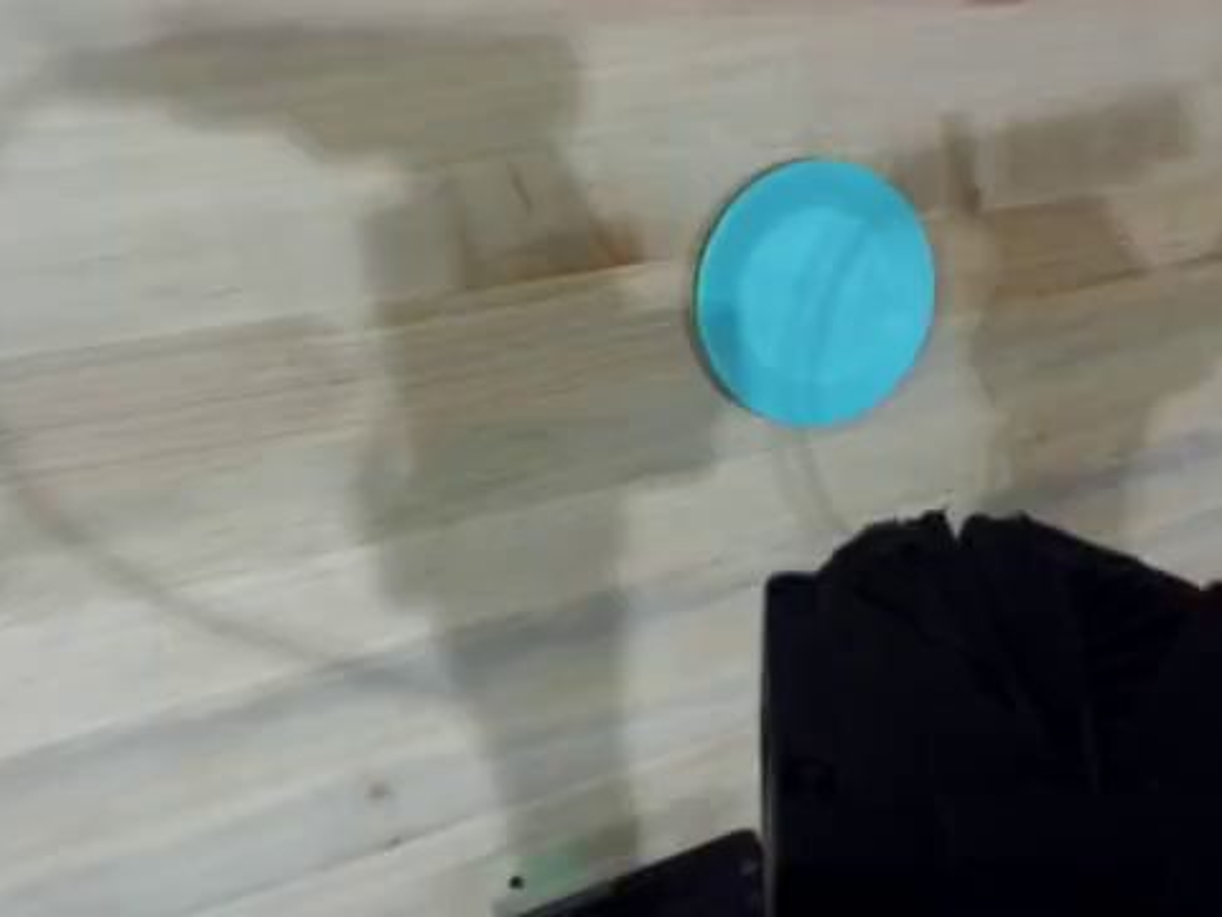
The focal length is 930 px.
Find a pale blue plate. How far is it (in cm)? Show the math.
Location: (815, 258)
Opposite edges: (814, 161), (814, 424)
Apparent span = 424 - 161 = 263 px
Actual span: about 11.3 cm
Depth = focal length * actual span / apparent span = 930 * 11.3 / 263 = 40.0 cm
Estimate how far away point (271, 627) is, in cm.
35.9
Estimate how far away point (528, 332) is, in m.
0.369
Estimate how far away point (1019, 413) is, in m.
0.475
